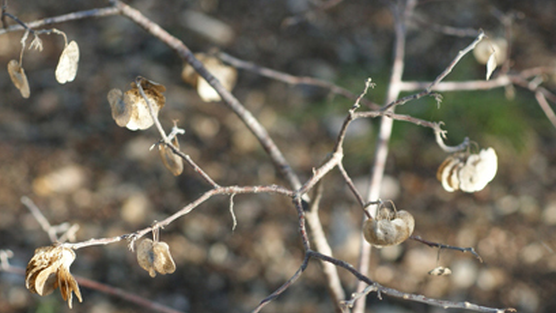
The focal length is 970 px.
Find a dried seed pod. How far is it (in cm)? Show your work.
Position in the image: (52, 267)
Edge pixels: (36, 251), (72, 308)
Size in the image = √((72 - 36)² + (308 - 251)²) = 67 px
Real size ≈ 2.0 cm
Distance from the camera = focal length × real size / size in the image = 970 × 2.0 / 67 = 29.0 cm
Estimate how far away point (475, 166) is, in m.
0.32
